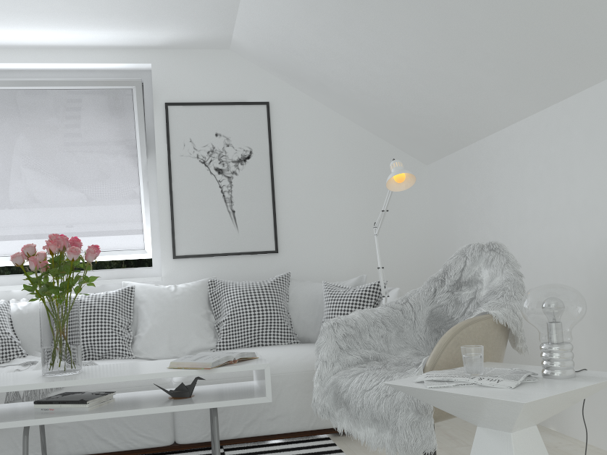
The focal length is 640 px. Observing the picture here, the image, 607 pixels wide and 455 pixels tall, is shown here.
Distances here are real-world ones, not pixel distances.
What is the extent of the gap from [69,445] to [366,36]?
101 inches

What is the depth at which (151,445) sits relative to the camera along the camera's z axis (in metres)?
3.18

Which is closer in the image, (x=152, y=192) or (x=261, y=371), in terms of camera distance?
(x=261, y=371)

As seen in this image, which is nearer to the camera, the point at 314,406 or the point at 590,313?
the point at 314,406

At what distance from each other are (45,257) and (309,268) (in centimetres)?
205

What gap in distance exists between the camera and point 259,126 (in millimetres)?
4528

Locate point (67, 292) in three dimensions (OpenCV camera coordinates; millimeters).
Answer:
(-978, 270, 2642)

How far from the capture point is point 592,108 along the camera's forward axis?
9.43ft

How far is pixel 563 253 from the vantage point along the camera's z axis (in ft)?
10.2

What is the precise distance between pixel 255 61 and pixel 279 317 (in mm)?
1840

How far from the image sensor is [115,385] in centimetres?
319

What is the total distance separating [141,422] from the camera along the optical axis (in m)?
3.18

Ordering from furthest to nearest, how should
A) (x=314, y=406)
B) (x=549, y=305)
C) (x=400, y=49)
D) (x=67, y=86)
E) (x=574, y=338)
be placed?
(x=67, y=86) > (x=400, y=49) > (x=574, y=338) > (x=314, y=406) > (x=549, y=305)

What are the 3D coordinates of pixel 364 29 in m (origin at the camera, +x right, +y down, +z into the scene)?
(0.32, -1.03, 3.38)

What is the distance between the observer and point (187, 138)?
14.5 ft

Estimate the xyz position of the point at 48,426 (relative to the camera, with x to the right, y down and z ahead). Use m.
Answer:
(-1.24, 0.97, 3.10)

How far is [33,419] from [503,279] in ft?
6.42

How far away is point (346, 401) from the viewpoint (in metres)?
2.47

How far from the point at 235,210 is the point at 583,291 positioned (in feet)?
7.65

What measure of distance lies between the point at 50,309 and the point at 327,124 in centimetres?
256

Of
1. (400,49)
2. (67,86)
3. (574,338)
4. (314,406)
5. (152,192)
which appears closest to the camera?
(314,406)

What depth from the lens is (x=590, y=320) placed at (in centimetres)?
294

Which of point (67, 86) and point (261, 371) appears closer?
point (261, 371)
